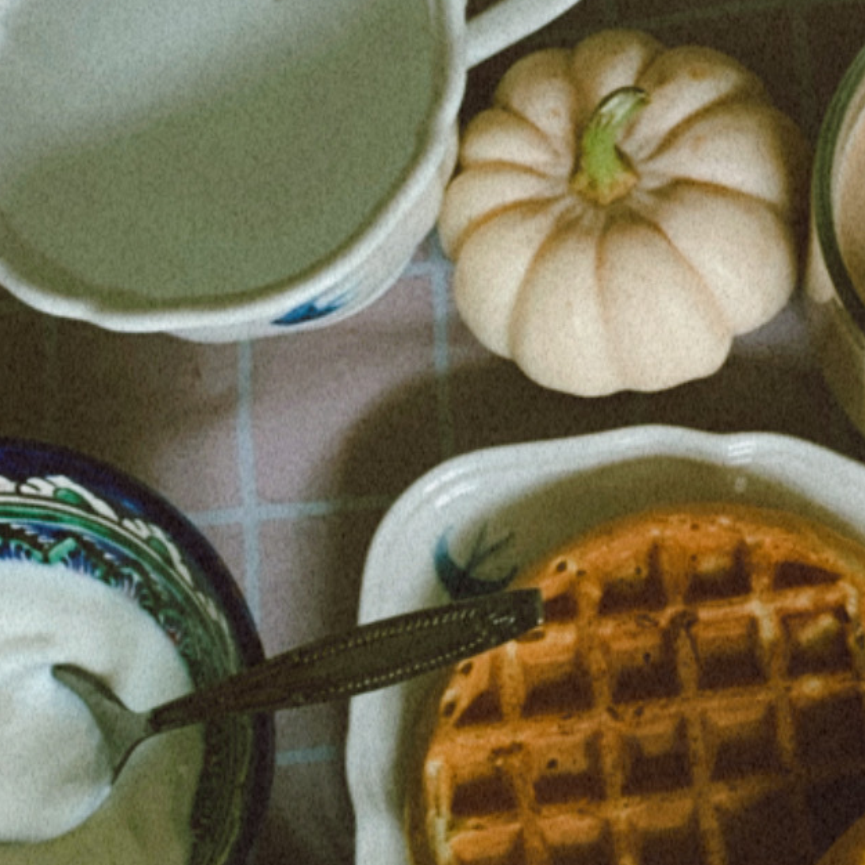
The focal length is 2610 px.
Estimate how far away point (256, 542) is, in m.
0.569
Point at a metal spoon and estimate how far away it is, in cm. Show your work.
Location: (312, 668)
Endpoints: (102, 728), (539, 607)
Apparent span = sqrt((539 - 102)**2 + (728 - 607)**2) = 453 px
True span ~ 8.9 cm
Depth = focal length * true span / apparent span = 2610 * 8.9 / 453 = 51.3 cm
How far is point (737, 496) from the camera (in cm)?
56.3
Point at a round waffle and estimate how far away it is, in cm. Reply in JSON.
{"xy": [669, 803], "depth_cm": 54.0}
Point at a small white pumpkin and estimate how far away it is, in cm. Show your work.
Location: (625, 212)
Endpoints: (487, 341), (763, 84)
Apparent span = sqrt((763 - 487)**2 + (341 - 84)**2) = 377 px
True span ~ 8.0 cm
Depth = focal length * true span / apparent span = 2610 * 8.0 / 377 = 55.4 cm
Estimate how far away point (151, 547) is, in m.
0.513
